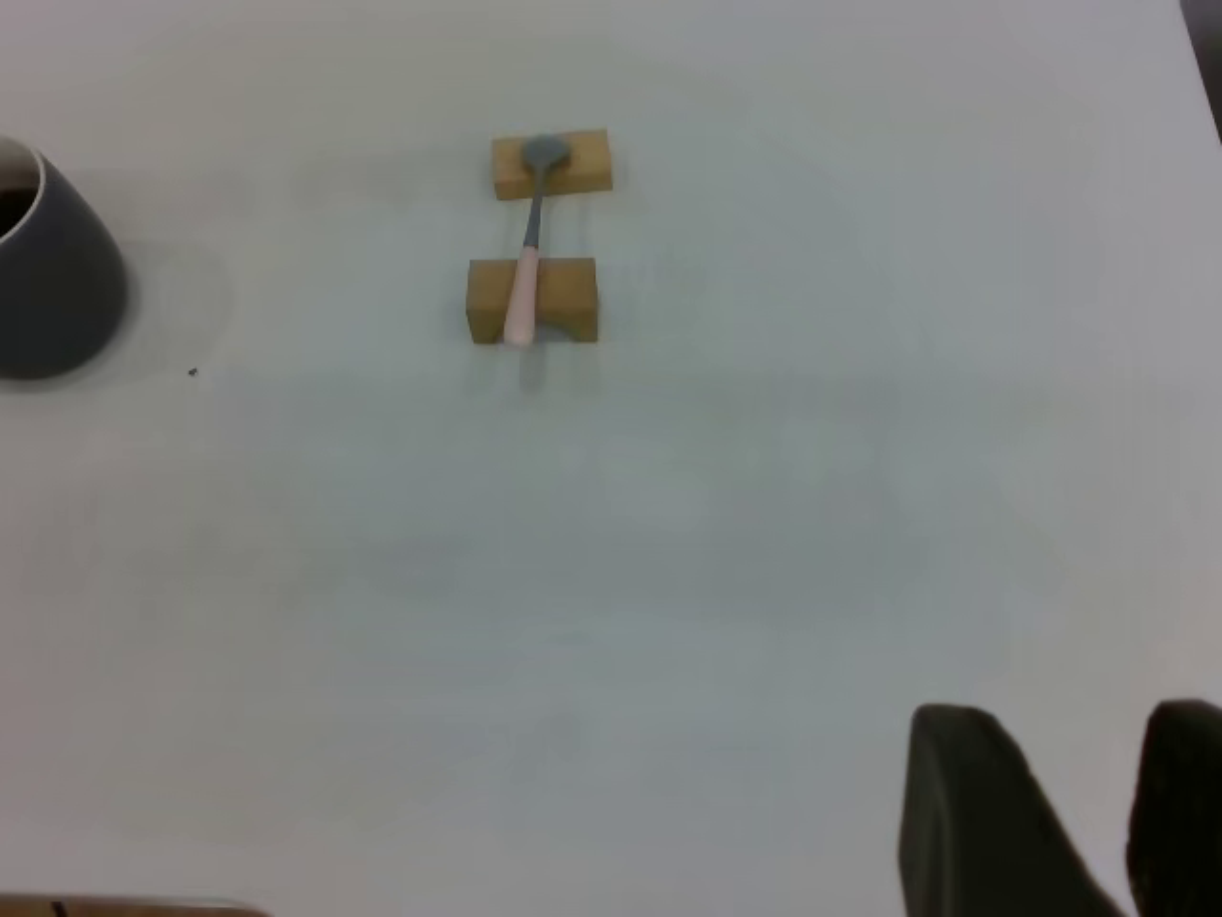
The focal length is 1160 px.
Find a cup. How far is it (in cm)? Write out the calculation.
Pixel: (62, 262)
Opposite edges: (63, 178), (63, 373)
Apparent span = 373 − 178 = 195 px
True span ≈ 8.8 cm
Depth = focal length × true span ÷ apparent span = 1160 × 8.8 ÷ 195 = 52.3 cm
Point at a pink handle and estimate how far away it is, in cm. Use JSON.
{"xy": [520, 319], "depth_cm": 53.0}
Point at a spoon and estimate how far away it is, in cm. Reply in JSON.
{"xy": [545, 151], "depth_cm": 58.3}
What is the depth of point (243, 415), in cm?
53.0
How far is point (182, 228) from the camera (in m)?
0.58
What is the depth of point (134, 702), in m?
0.47
